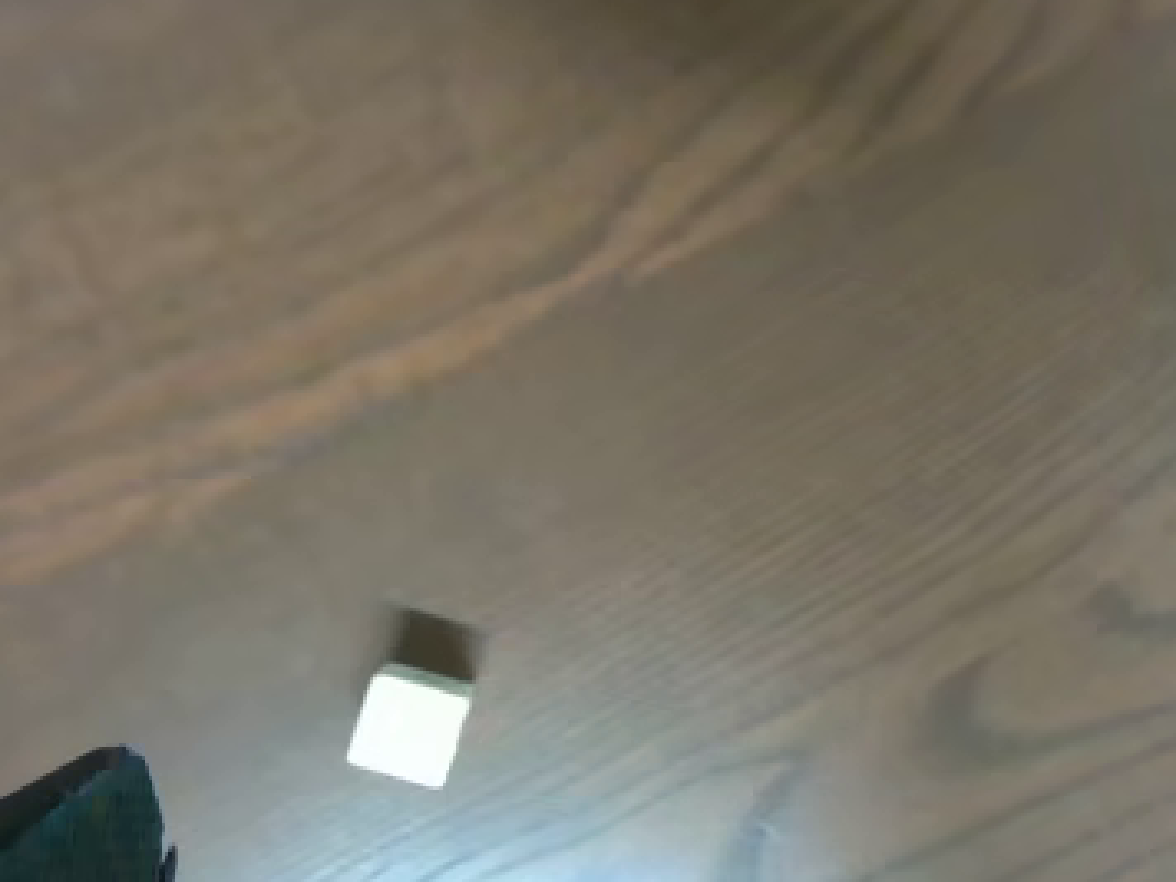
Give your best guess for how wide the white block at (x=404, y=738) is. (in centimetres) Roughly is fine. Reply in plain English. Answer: In reality, the white block at (x=404, y=738) is 3 centimetres wide.
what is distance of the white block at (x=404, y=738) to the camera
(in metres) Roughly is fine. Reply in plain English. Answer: Relative to the camera, the white block at (x=404, y=738) sits at a depth of 0.34 metres.
